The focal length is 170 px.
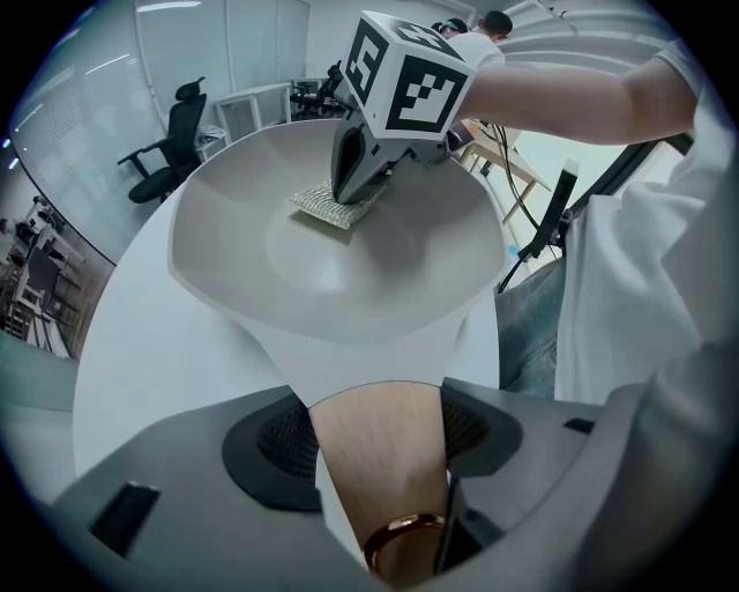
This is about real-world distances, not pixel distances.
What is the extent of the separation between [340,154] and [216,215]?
5.72 inches

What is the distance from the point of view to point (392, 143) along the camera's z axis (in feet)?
0.396

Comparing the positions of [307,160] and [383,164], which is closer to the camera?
[383,164]

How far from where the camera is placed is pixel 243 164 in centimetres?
15.0

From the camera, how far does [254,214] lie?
0.172 meters

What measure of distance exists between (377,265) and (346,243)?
0.144 ft

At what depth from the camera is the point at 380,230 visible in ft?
0.683

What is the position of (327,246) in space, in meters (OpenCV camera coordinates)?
(-0.051, -0.051, 0.189)

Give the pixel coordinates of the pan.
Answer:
[231, 232]

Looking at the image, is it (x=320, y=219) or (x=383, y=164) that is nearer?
(x=383, y=164)

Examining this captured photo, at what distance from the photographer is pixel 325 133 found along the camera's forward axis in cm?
19.8

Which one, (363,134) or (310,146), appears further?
(310,146)

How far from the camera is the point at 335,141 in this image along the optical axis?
0.527ft

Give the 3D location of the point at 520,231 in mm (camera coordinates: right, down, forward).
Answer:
(1576, -640, 1464)

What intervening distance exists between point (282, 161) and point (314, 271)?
17.1cm

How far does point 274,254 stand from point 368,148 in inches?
5.74

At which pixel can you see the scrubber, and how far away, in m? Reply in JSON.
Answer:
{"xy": [322, 206], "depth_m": 0.190}

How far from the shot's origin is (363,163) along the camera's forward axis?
0.150 m

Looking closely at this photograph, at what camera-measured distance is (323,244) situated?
0.189 meters
